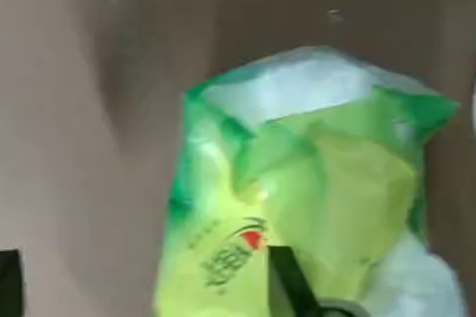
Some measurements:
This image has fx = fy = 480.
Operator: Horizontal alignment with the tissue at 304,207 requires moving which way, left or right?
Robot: right
